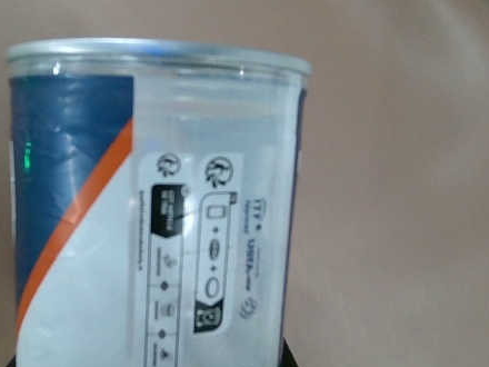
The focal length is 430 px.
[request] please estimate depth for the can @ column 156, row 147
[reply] 0.086 m
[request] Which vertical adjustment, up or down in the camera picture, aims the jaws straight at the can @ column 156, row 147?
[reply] Up
